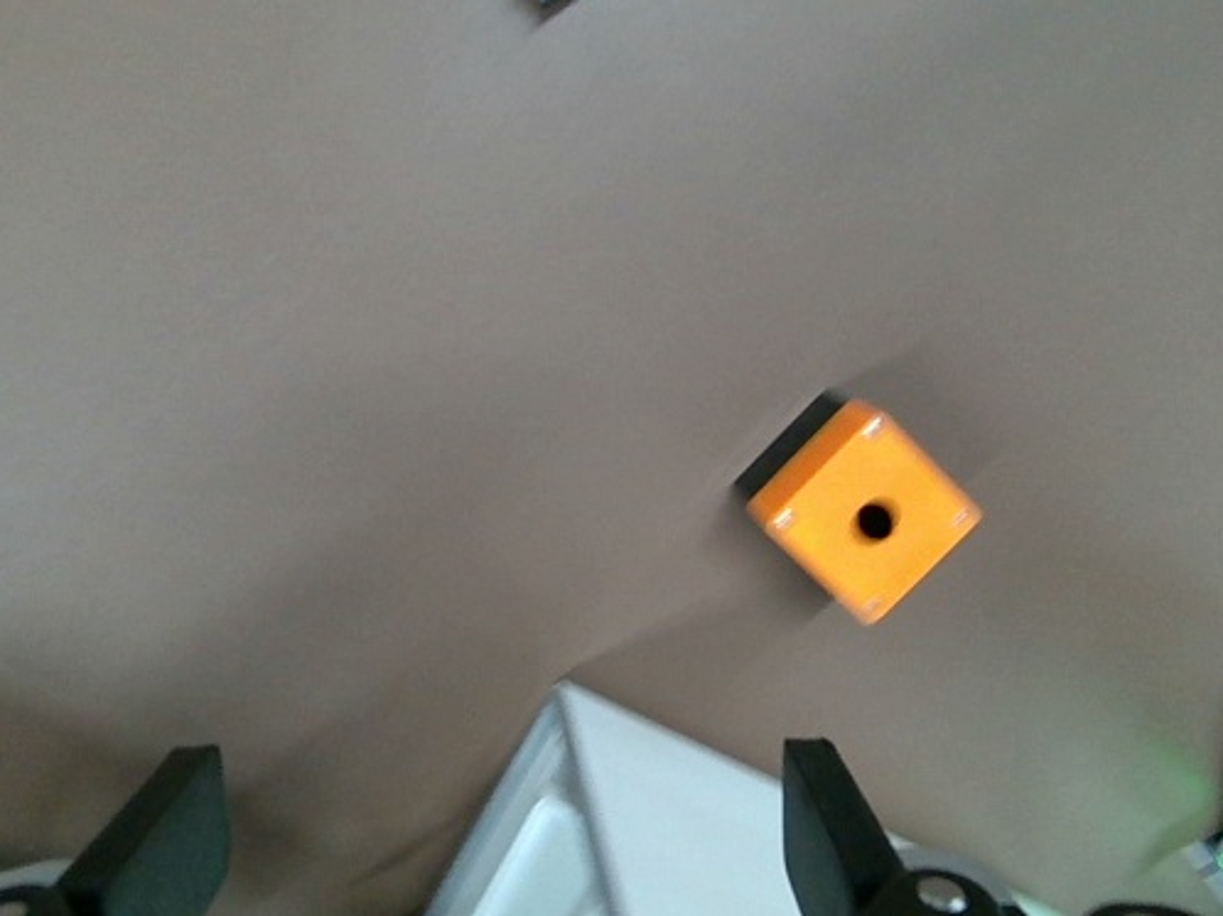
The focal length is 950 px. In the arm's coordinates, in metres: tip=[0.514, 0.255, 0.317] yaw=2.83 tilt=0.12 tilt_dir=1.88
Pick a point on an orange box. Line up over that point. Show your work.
Orange box: pixel (846, 494)
Where the gripper would land: (493, 400)
Error right in the image: about 0.161 m
Error up in the image: about -0.036 m
Image right, in the arm's axes = (cos(yaw), sin(yaw)) = (cos(2.83), sin(2.83)) = (-0.952, 0.307)
Image up, in the arm's axes = (-sin(yaw), cos(yaw)) = (-0.307, -0.952)
Move = error right * image right + error up * image up = 0.161 * (-0.952, 0.307) + (-0.036) * (-0.307, -0.952) = (-0.142, 0.084) m
New position = tip + move = (0.514, 0.255) + (-0.142, 0.084) = (0.372, 0.339) m
Length of the move = sqrt((-0.142)^2 + 0.084^2) = 0.165 m
Lined up before moving (within 0.02 m)? 0.165 >= 0.02, so no
